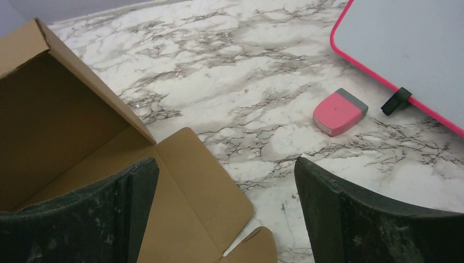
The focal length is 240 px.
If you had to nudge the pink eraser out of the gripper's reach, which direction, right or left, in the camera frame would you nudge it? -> right
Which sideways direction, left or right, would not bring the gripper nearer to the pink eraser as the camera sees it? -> left
